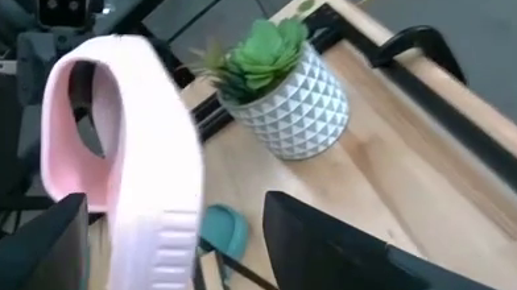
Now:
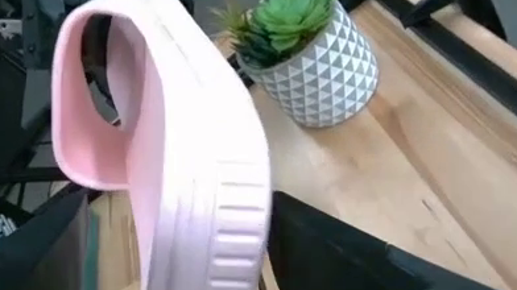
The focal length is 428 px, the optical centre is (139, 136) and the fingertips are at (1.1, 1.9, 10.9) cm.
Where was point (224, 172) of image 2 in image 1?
[171, 198]
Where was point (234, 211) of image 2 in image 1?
[173, 232]
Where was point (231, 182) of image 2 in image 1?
[172, 210]
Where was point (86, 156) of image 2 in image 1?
[72, 182]
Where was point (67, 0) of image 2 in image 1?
[58, 45]
